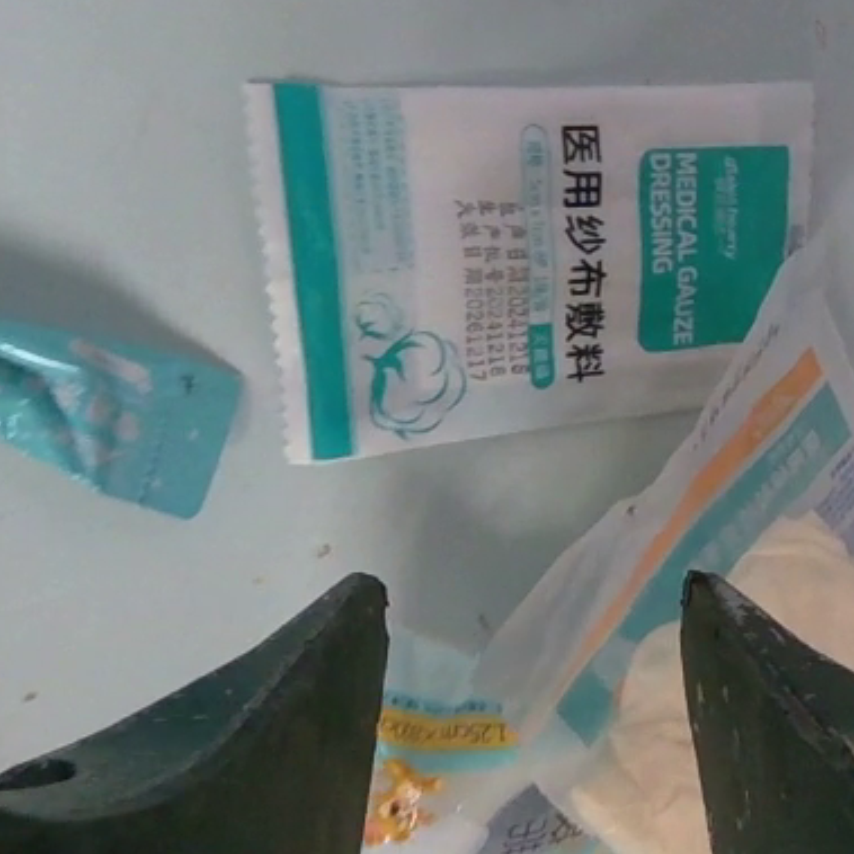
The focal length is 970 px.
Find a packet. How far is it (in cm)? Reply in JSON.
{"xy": [530, 242], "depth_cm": 16.7}
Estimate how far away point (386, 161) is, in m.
0.155
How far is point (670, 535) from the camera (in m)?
0.165
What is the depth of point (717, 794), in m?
0.120
